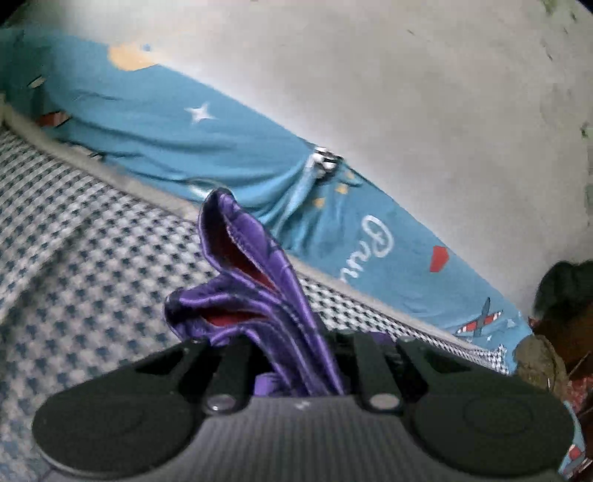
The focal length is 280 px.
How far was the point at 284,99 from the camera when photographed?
424mm

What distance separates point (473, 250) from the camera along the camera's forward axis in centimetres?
62.7

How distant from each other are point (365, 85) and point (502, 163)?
39.0 cm

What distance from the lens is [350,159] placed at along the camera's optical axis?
19.37 inches

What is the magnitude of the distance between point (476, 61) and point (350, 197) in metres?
0.418

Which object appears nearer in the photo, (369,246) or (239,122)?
(239,122)

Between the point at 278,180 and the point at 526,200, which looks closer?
the point at 278,180

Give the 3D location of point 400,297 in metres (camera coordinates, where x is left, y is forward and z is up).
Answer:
(-0.197, 0.532, -0.095)

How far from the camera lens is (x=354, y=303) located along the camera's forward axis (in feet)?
1.558

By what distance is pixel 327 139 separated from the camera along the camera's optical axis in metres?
0.469

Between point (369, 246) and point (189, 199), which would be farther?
point (369, 246)

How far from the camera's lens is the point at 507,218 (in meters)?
0.588

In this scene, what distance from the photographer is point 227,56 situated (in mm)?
370

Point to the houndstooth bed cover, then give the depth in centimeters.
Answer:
[93,241], 24.7 centimeters

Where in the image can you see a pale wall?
(407, 92)

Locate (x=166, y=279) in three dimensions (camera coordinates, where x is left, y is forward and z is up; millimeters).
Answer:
(155, 283, -33)

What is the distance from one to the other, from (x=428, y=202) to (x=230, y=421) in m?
0.590

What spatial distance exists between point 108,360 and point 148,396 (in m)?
0.186

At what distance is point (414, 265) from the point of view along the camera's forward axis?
1.688ft
